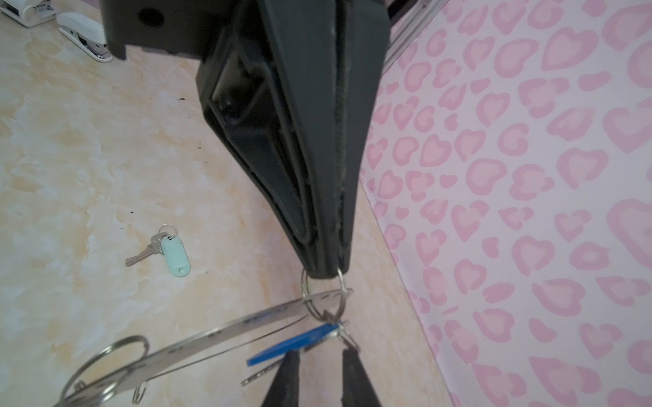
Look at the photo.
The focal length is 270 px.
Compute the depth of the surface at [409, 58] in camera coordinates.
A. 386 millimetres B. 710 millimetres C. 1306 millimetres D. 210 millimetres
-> B
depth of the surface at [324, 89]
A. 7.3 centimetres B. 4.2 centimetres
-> A
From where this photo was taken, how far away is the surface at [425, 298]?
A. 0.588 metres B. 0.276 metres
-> A
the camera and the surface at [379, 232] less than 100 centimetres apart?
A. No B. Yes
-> B
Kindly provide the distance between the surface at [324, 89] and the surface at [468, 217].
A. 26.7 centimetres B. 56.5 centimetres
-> B
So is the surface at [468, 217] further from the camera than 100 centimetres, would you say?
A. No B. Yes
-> A
